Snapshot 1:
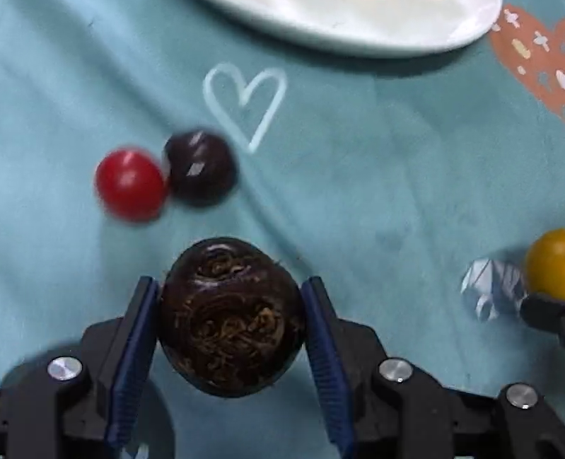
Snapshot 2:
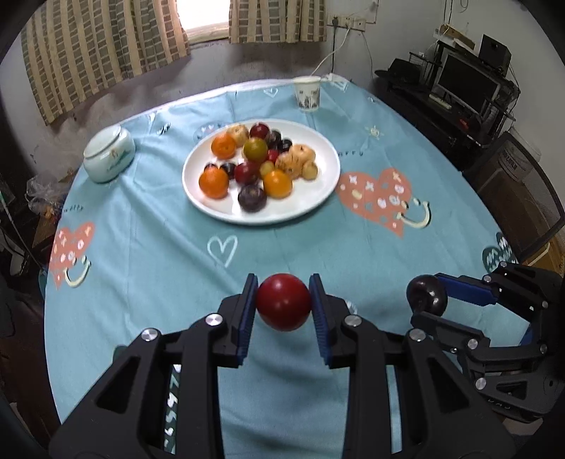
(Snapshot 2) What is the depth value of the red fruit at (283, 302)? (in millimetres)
102 mm
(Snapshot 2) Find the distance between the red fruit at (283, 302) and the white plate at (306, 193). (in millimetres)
240 mm
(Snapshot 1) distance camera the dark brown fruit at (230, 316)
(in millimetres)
106 mm
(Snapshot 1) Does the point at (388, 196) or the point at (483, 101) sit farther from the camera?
the point at (483, 101)
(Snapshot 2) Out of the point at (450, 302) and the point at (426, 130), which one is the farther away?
the point at (426, 130)
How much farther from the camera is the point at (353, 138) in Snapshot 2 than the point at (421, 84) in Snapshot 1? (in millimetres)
177 mm
